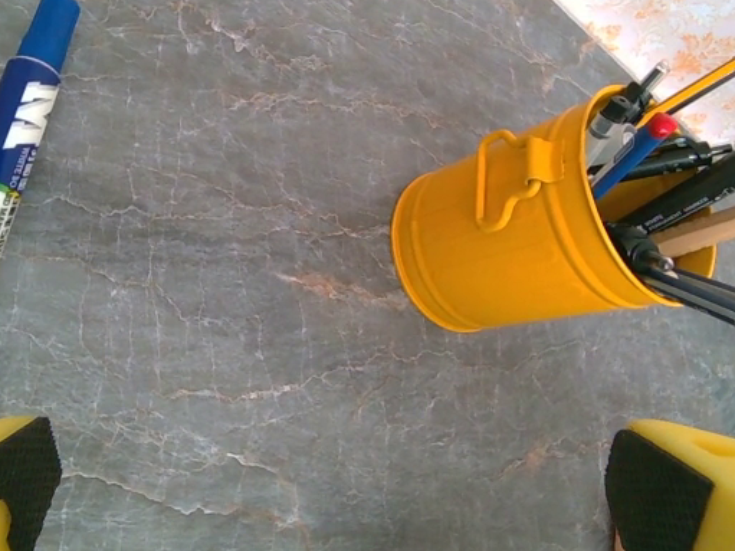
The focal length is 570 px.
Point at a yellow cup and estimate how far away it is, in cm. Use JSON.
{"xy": [499, 238], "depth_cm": 23.6}
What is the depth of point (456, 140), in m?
0.346
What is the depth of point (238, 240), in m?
0.251
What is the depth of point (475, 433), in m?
0.299
